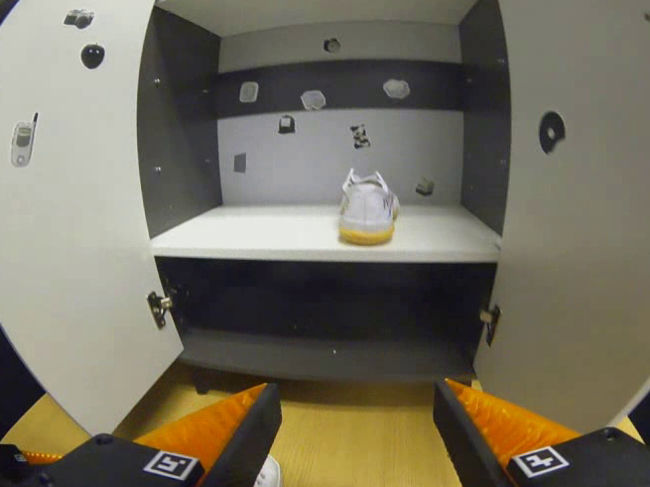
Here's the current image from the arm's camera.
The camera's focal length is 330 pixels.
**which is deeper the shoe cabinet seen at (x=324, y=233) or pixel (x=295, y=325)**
pixel (x=295, y=325)

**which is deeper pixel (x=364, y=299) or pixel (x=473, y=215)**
pixel (x=364, y=299)

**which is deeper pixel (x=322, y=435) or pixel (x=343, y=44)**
pixel (x=343, y=44)

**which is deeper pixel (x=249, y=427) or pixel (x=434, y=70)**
pixel (x=434, y=70)

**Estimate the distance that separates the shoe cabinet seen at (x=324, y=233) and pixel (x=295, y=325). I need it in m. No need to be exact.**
0.21 m

